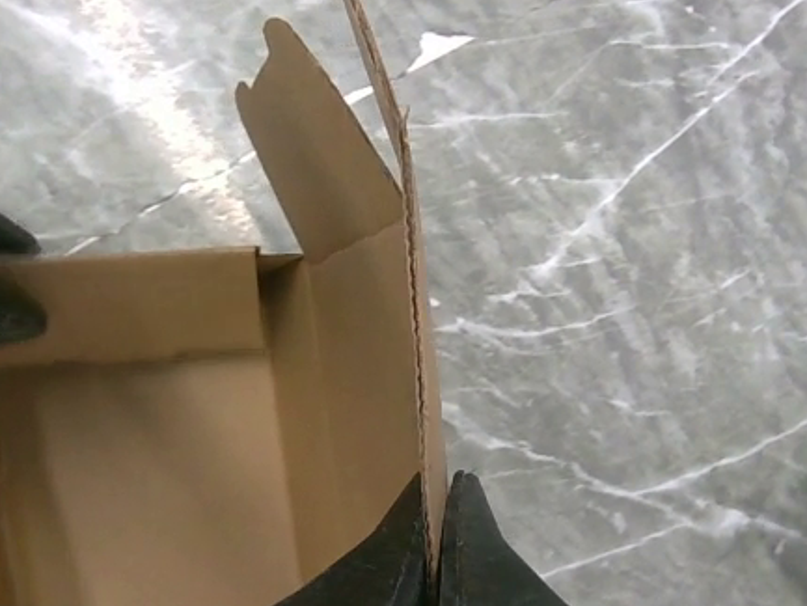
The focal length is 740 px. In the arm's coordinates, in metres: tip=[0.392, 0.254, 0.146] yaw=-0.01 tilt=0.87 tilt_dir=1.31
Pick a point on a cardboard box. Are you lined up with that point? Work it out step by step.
Cardboard box: pixel (218, 416)
Going straight down, the gripper lands at: (360, 434)
Error right in the image ≈ -0.051 m
Error up in the image ≈ 0.008 m
Image right, in the arm's axes = (cos(yaw), sin(yaw)) = (cos(-0.01), sin(-0.01)) = (1.000, -0.010)
Image up, in the arm's axes = (-sin(yaw), cos(yaw)) = (0.010, 1.000)
Move = error right × image right + error up × image up = -0.051 × (1.000, -0.010) + 0.008 × (0.010, 1.000) = (-0.051, 0.009) m
New position = tip + move = (0.392, 0.254) + (-0.051, 0.009) = (0.341, 0.263) m
Distance to move = √((-0.051)² + 0.009²) = 0.052 m
Lined up (within 0.02 m)? 0.052 ≥ 0.02, so no
